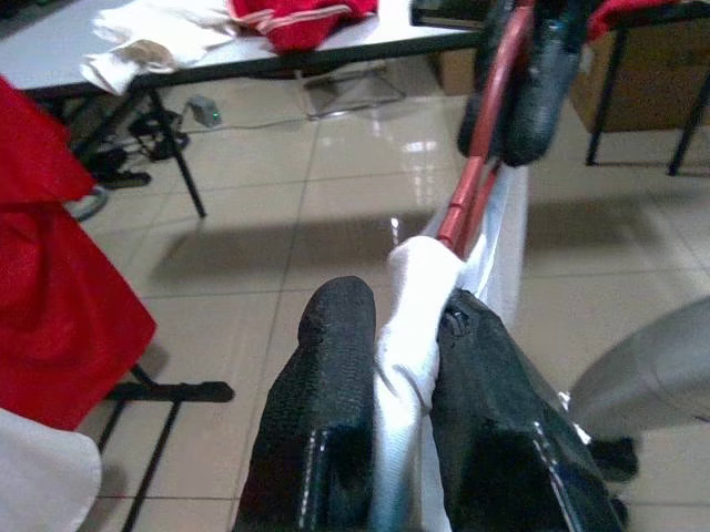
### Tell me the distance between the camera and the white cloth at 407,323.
About 0.079 m.

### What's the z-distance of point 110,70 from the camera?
About 0.611 m.

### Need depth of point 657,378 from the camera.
About 0.409 m.

